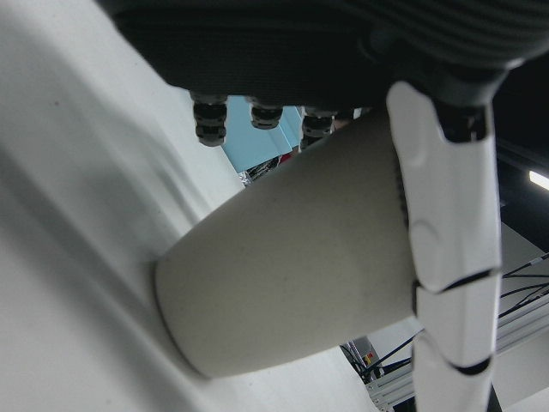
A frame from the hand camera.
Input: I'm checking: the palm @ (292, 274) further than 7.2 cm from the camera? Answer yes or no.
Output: Yes.
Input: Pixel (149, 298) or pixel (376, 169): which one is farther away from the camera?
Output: Pixel (149, 298).
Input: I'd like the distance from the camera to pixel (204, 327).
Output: 12.6 cm.
